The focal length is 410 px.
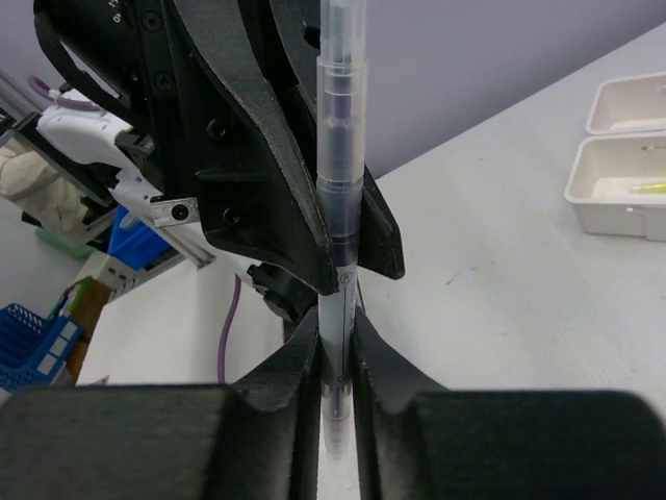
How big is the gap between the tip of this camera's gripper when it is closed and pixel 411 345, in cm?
35.0

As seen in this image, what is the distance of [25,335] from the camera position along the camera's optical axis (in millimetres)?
2034

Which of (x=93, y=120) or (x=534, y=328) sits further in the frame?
(x=534, y=328)

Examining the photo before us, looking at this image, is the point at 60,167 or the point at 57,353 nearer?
the point at 60,167

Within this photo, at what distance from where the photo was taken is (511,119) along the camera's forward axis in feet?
2.03

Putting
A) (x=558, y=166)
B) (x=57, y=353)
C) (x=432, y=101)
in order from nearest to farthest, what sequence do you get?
(x=558, y=166) → (x=432, y=101) → (x=57, y=353)

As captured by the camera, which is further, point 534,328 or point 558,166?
point 558,166

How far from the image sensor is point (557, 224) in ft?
1.56

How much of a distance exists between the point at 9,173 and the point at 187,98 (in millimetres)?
1343

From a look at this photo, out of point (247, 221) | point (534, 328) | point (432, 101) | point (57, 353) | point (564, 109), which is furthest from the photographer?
point (57, 353)

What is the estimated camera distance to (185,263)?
83.8cm

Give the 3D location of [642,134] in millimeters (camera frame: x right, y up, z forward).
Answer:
(308, 124, 413)

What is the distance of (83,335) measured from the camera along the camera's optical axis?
2.19m

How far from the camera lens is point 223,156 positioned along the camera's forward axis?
0.13m

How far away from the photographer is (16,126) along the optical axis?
0.39m

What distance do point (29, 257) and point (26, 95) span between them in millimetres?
2294

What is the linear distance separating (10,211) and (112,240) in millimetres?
1914

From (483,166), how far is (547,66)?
22.0cm

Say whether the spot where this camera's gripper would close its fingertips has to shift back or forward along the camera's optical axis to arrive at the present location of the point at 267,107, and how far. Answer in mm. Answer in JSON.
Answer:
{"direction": "back", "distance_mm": 40}

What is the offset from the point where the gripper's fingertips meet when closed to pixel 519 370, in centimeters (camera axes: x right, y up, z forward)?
(17.7, -9.4, 25.1)

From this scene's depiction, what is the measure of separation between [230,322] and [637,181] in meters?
0.58

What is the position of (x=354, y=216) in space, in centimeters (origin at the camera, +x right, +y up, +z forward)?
(0.3, 1.0, 10.1)

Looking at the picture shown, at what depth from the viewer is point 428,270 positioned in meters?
0.53

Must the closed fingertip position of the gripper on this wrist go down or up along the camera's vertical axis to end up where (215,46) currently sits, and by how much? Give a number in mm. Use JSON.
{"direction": "up", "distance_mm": 74}

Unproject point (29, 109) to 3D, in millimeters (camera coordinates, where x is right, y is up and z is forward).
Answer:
(-449, 211, 582)

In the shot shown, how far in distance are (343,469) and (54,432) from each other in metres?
0.44

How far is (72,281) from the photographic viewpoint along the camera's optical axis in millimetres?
2576
